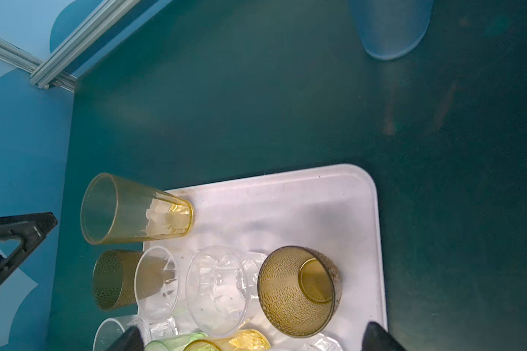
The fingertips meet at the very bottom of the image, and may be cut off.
Measured against the claw, the tray seen at (313, 208) lies right.
The alignment correction needed for the pale blue tumbler seen at (392, 14) in the tool frame is 14.0 cm right and 12.4 cm up.
In the gripper's forward direction, the gap from the tips to the pale blue tumbler seen at (392, 14) measures 21.9 cm.
The picture puts the tray seen at (313, 208) at a depth of 30.7 cm.
